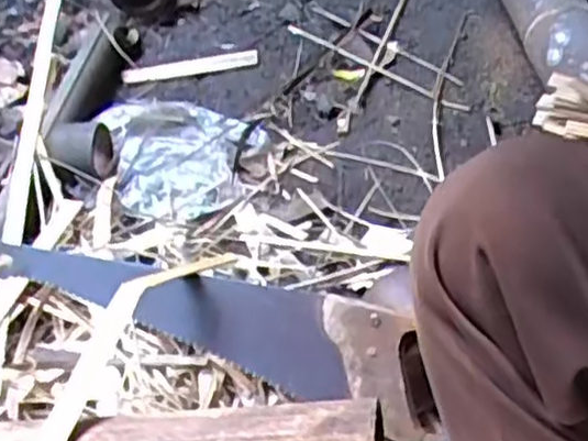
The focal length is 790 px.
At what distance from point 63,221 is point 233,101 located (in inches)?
10.57

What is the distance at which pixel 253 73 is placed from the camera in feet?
3.41

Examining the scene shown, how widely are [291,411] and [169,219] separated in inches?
13.46

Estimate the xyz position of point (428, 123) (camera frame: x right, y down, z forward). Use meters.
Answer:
(0.164, -0.118, 0.951)

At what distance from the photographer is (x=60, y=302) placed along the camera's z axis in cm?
78.4

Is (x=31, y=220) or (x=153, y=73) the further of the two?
(x=153, y=73)

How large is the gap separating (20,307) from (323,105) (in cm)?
43.4

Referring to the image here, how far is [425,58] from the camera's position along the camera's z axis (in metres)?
1.05

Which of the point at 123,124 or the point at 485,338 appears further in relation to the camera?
the point at 123,124

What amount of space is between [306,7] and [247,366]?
612 mm

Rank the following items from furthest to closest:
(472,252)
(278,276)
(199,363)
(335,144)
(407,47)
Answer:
1. (407,47)
2. (335,144)
3. (278,276)
4. (199,363)
5. (472,252)

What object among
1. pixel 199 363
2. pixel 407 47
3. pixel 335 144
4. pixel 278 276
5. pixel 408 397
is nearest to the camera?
pixel 408 397

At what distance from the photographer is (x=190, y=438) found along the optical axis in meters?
0.60

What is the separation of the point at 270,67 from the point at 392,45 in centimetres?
17.1

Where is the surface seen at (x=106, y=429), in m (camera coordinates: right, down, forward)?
(-0.141, 0.158, 0.619)

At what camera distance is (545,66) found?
0.84 metres

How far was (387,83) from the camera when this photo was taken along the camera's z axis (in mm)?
1022

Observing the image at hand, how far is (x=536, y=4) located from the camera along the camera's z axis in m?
0.88

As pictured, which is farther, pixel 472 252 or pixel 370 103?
pixel 370 103

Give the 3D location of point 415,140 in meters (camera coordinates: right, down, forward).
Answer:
(0.145, -0.096, 0.927)

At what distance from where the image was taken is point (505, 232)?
339 mm

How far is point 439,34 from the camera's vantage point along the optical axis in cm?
105.6

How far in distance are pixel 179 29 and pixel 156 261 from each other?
17.27 inches
